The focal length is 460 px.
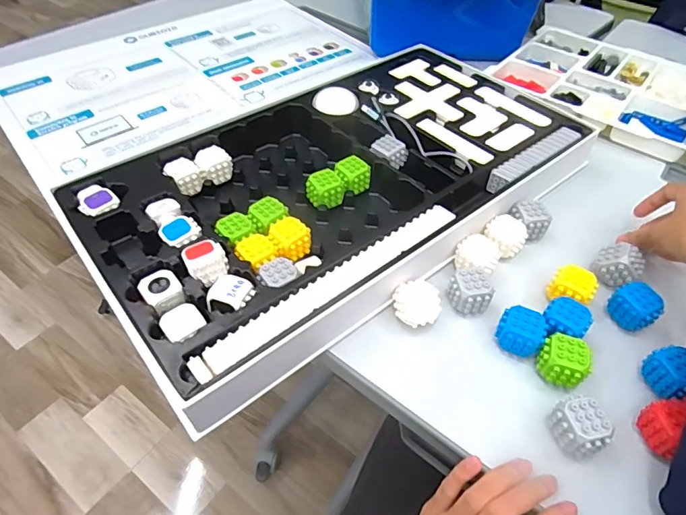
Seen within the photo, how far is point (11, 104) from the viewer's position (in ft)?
2.121

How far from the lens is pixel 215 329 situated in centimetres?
35.7

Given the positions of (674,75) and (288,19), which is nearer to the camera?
(674,75)

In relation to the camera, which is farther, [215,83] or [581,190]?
[215,83]

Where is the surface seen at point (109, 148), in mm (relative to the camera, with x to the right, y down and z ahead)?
(-297, -138, 583)

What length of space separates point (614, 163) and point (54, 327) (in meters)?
1.219

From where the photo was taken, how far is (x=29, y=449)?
931mm

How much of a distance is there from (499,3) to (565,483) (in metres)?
0.782

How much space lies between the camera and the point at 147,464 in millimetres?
917

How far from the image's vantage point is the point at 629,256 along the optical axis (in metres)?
0.434

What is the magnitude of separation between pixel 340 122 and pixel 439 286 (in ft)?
0.791

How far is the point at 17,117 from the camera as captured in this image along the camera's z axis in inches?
24.25

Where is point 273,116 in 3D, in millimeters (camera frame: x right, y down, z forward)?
(-86, -175, 568)

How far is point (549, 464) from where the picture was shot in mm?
362

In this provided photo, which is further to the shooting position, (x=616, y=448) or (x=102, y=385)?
(x=102, y=385)

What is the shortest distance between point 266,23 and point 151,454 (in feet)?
2.850

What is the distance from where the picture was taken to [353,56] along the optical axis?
763 millimetres

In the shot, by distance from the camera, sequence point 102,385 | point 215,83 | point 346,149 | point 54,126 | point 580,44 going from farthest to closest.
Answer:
point 102,385 → point 580,44 → point 215,83 → point 54,126 → point 346,149

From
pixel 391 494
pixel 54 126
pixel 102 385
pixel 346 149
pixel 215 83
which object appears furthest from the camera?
pixel 102 385

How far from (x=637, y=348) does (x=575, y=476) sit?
0.442 ft

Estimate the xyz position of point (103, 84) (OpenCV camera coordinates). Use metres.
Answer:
(-0.357, -0.258, 0.683)

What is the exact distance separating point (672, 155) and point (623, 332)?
1.011 ft

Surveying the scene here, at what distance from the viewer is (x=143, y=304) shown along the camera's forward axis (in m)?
0.378
